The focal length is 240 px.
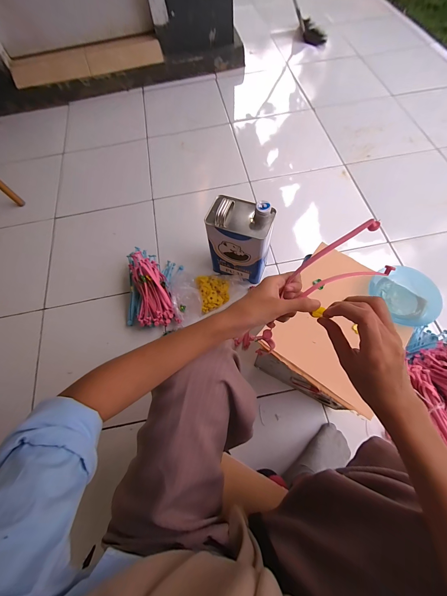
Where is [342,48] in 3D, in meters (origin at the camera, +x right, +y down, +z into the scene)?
(0.660, -1.381, 1.353)

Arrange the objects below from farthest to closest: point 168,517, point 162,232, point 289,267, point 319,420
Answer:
point 162,232, point 289,267, point 319,420, point 168,517

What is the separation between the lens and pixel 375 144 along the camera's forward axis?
3.339ft

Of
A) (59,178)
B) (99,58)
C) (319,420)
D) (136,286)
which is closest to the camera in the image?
(319,420)

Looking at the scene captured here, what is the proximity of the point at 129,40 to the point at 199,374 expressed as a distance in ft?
5.27

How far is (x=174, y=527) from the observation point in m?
0.33

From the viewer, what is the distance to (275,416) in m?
0.64

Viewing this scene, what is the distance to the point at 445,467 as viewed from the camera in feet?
0.72

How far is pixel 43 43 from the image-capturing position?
109.7 centimetres

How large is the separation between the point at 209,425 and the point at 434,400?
55.9 centimetres

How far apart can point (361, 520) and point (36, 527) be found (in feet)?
1.14

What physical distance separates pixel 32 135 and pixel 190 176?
2.626ft

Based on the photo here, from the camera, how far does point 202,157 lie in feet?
3.44

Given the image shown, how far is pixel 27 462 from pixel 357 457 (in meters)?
0.53

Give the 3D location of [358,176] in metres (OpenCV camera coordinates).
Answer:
(0.676, -0.609, 1.222)

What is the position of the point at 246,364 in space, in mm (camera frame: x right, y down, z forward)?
(64, 189, 694)

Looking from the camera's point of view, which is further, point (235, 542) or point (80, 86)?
point (80, 86)

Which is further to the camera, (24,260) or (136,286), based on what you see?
(24,260)

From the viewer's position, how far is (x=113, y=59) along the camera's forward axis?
1158mm

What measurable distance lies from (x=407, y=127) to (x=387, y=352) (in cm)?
129.3

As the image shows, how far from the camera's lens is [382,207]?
1.21 m

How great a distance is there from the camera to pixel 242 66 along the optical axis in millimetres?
1280
